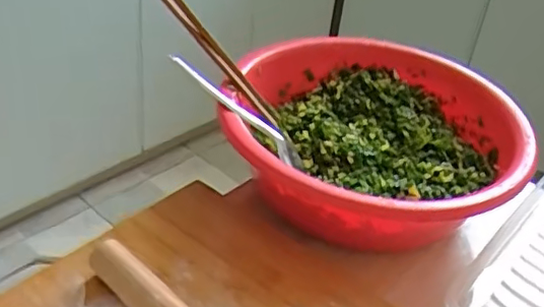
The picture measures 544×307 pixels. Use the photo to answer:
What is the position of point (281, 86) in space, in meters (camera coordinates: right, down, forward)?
(0.010, -0.068, 0.614)

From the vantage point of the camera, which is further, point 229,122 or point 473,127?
point 473,127

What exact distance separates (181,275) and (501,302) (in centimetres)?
25.2

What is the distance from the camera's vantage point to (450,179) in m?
0.509

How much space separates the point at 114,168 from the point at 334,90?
35.80 inches

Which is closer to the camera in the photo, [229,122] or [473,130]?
[229,122]

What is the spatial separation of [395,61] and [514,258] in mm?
234

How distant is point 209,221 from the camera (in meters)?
0.479

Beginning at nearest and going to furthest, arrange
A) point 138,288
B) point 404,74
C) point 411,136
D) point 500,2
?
point 138,288 < point 411,136 < point 404,74 < point 500,2

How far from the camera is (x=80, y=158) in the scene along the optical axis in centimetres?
135.4

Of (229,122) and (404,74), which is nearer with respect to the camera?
(229,122)

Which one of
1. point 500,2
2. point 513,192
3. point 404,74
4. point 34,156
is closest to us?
point 513,192

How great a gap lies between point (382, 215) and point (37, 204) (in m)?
1.030

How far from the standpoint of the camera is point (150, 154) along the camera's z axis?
1490 millimetres

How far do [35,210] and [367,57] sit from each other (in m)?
0.918

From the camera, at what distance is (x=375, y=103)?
60.1 centimetres

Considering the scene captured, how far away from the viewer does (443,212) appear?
429 mm

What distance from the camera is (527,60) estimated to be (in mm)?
1584

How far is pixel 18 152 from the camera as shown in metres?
1.295

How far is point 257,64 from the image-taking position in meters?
0.582

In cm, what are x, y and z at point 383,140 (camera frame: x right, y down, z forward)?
(10.5, -1.2, 57.1)

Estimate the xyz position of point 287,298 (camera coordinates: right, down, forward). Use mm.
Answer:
(11, 103, 428)

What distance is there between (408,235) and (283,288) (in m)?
0.106
